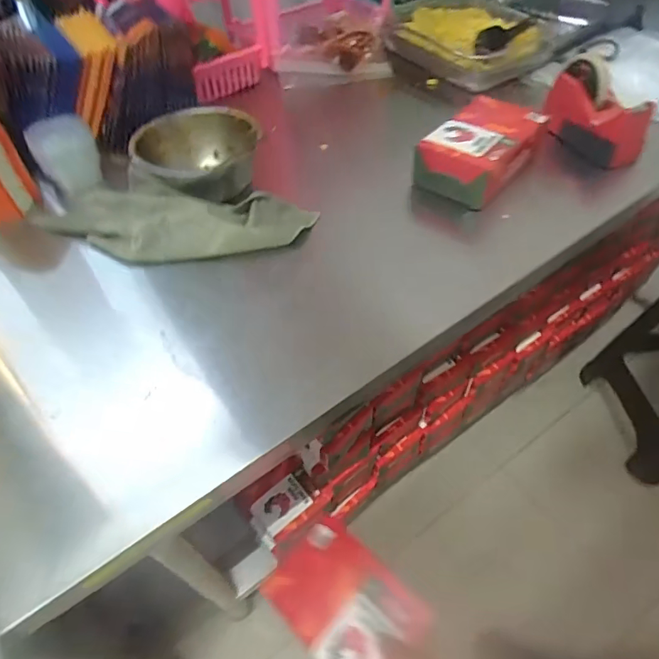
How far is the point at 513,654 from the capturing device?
3.009 ft

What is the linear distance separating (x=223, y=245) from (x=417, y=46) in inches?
24.09

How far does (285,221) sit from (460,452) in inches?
33.20

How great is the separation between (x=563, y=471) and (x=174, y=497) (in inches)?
38.47

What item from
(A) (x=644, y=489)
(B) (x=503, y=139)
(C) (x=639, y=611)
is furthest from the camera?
(A) (x=644, y=489)

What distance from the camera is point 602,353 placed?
1280 mm

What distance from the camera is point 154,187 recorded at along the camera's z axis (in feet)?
1.869

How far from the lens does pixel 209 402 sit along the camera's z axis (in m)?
1.070

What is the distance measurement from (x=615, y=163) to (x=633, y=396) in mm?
820

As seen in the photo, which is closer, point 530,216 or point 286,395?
point 530,216

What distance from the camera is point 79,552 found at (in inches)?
35.32

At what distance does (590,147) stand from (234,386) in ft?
2.738

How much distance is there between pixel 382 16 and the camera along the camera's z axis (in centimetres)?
90.1

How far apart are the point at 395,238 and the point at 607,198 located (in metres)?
0.366

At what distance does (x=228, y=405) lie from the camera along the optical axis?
1.081 metres

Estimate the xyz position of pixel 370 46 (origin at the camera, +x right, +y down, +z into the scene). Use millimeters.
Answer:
(79, -545, 869)

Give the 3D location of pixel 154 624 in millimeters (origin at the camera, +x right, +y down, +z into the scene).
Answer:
(-354, 597, 917)

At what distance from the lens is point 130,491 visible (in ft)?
3.218

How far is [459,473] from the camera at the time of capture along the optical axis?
3.778 ft

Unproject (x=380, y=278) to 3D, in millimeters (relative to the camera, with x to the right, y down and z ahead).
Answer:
(107, -107, 943)

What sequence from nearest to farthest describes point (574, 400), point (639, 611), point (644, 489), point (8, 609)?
point (8, 609)
point (639, 611)
point (644, 489)
point (574, 400)

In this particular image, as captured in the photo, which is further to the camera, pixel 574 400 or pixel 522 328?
pixel 574 400
